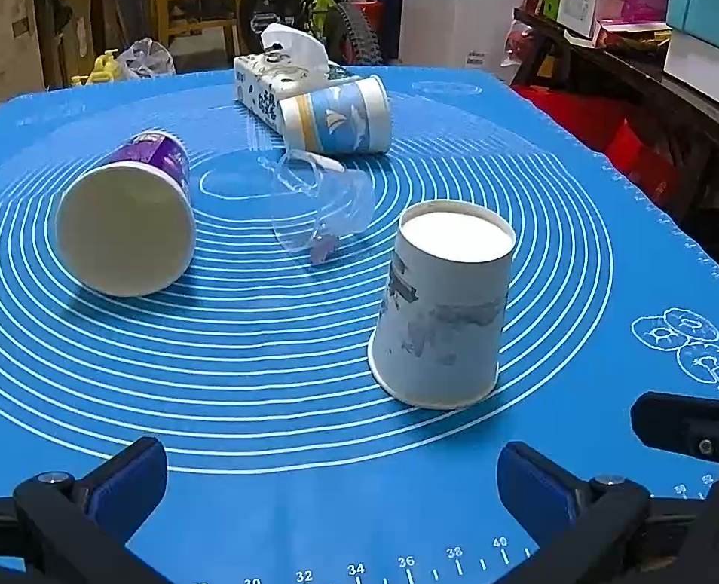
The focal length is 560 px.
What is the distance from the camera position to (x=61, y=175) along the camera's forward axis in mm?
437

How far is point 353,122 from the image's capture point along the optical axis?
43.8 centimetres

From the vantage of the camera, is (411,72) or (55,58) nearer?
(411,72)

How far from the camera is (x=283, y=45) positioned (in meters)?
0.512

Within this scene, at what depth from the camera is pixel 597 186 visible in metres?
0.468

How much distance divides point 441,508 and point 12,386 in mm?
216

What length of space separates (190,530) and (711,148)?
34.23 inches

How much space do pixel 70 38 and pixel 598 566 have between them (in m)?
1.842

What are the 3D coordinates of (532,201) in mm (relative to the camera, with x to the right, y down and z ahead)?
(138, -73, 432)

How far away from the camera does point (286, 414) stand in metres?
0.248

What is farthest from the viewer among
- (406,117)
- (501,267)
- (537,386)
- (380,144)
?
(406,117)

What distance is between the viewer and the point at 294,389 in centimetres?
26.1

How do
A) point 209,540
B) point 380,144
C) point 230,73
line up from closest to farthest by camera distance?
point 209,540 → point 380,144 → point 230,73

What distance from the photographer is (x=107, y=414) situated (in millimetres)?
238

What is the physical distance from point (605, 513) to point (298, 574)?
13.9 centimetres

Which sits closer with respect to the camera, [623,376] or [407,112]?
[623,376]

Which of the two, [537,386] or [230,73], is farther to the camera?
[230,73]

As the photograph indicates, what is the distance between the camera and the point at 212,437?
23.4 centimetres

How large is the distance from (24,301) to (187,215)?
12.1 centimetres

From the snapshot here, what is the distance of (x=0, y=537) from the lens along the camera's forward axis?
0.265ft

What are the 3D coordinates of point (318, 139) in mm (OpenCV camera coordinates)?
(-32, -123, 441)

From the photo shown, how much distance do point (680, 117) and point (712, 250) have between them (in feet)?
0.732

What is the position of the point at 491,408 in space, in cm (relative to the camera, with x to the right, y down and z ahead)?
(6.3, 5.5, 25.8)
